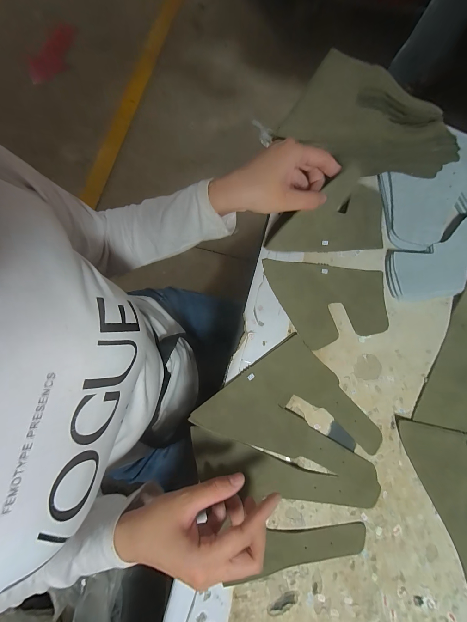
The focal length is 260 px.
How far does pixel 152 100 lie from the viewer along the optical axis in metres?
1.414

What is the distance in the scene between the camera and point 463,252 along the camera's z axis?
31.9 cm

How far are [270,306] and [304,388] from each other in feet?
0.350

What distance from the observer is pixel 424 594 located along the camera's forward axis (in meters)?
0.268

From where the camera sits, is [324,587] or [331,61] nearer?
[324,587]

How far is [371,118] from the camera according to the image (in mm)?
302

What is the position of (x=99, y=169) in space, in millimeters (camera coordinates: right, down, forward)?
(-722, -765, 1394)

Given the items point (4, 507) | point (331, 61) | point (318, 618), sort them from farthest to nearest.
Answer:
1. point (331, 61)
2. point (318, 618)
3. point (4, 507)

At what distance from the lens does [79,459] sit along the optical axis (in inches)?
7.47

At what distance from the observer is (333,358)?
0.313 metres

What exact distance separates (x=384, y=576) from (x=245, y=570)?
0.169 m

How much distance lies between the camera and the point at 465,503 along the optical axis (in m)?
0.282

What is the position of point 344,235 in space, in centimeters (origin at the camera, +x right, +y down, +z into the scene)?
(14.4, -9.8, 33.5)

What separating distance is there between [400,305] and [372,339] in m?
0.057

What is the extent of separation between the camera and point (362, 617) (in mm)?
264

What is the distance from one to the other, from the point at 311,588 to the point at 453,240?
428 mm

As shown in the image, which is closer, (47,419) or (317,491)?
(47,419)

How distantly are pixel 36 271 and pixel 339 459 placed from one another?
334 millimetres

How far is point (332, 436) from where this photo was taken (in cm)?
29.6

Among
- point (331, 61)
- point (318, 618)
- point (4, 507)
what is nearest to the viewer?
point (4, 507)

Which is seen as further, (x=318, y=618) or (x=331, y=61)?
(x=331, y=61)

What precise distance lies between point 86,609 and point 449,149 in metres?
0.790

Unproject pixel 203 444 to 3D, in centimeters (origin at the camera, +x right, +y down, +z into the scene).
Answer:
(-3.4, 15.2, 29.4)
